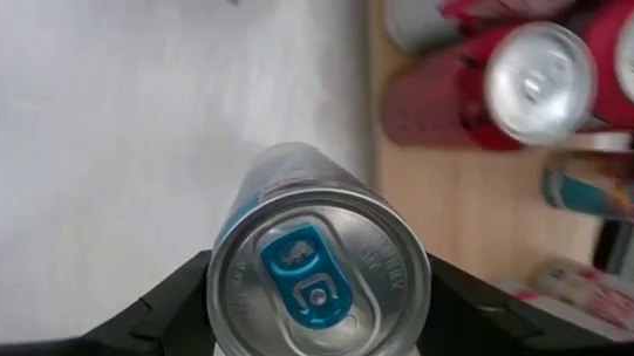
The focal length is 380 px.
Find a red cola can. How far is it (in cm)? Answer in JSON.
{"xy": [495, 94], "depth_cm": 17.7}
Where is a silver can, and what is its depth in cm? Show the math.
Pixel: (318, 269)
Opposite edges: (220, 234), (421, 327)
Apparent size = sqrt((421 - 220)**2 + (327 - 234)**2) = 221 px
True size ~ 5.6 cm
Distance from the camera = focal length * true size / apparent size = 380 * 5.6 / 221 = 9.6 cm
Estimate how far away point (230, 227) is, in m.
0.09
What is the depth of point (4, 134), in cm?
30.1
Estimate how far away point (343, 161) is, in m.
0.35
